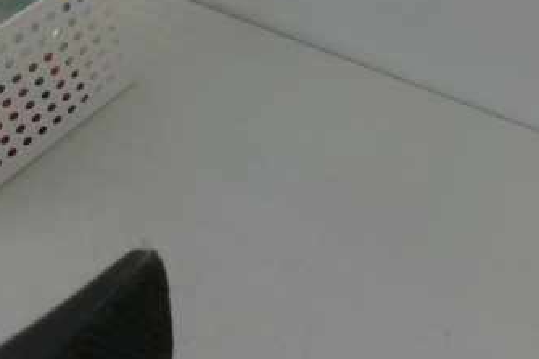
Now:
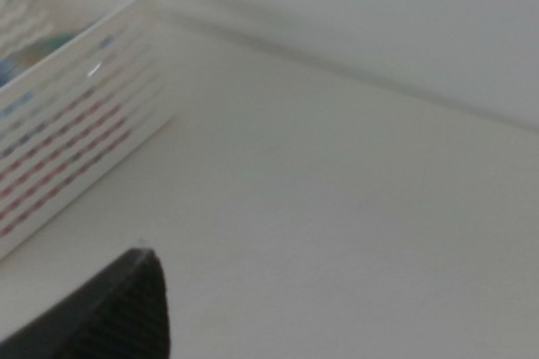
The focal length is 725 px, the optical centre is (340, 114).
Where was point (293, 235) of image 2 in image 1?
[251, 204]
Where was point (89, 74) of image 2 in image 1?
[50, 38]
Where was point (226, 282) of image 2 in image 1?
[183, 247]
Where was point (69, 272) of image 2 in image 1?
[27, 233]
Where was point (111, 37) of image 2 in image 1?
[73, 1]
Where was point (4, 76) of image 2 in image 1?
out of view
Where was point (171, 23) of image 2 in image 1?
out of view
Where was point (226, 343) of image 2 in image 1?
[182, 307]
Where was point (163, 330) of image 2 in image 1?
on the gripper
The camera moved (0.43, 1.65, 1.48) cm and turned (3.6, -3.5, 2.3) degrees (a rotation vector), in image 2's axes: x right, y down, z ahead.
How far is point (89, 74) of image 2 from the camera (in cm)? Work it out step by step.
Same point in image 1: (50, 38)
Lens distortion: small
Without the rotation = (50, 38) rotated by (-3.6, 3.5, -2.3) degrees = (99, 95)
Parallax in y = 95 - 74 = 21 px
Pixels from centre = 95 - 114 = -19 px
Depth = (focal length · move down - pixels from centre · move ahead) / parallax = (725 · 1.65 - (-19) · 1.48) / 21 = (1196.25 - (-28.12)) / 21 = 1224.37 / 21 = 58.3 cm
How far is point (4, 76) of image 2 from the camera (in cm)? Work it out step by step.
Same point in image 1: out of view, so can't triangulate
Estimated depth ≈ 58.8 cm
